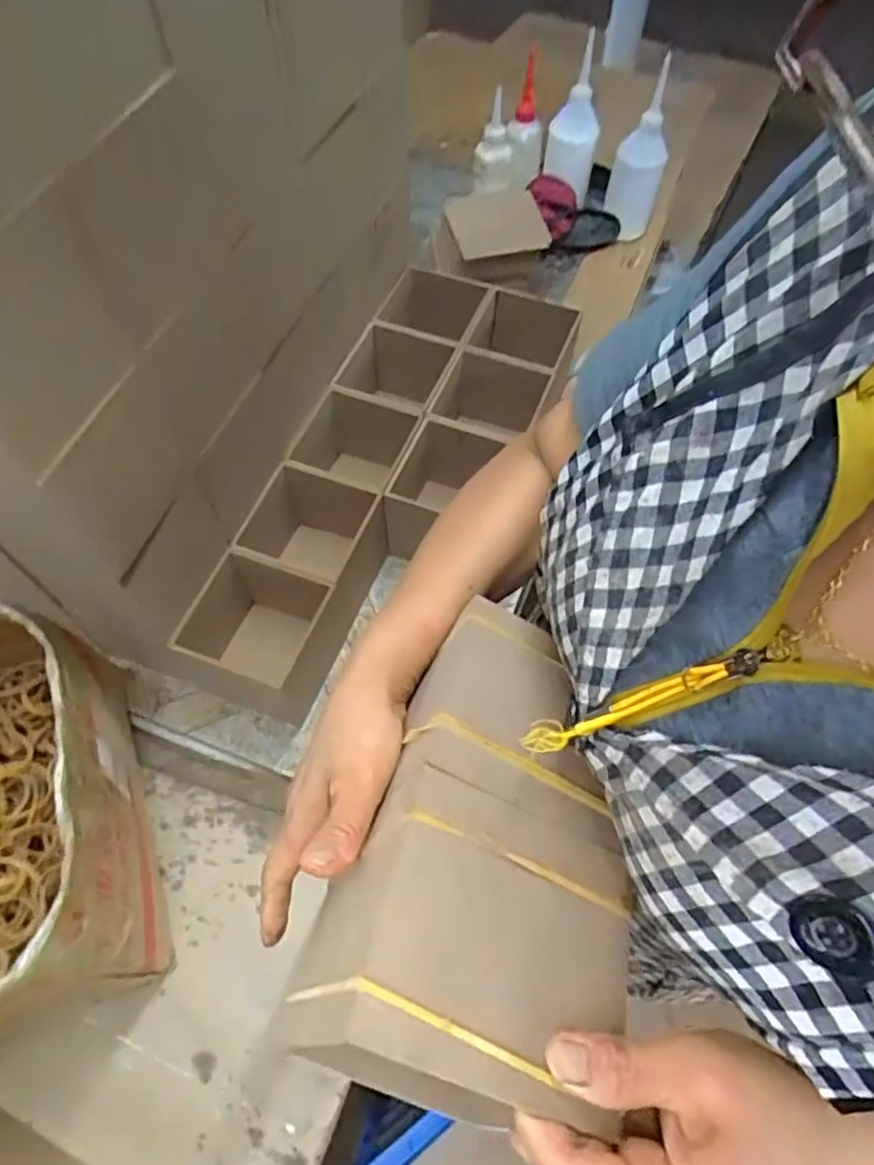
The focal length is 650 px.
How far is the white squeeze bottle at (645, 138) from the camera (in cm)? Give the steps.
Edges: (670, 55), (618, 237)
Physical span: about 27.3 cm
Apparent span = sqrt((670 - 618)^2 + (237 - 55)^2) = 189 px
Depth = focal length * physical span / apparent span = 650 * 27.3 / 189 = 93.9 cm
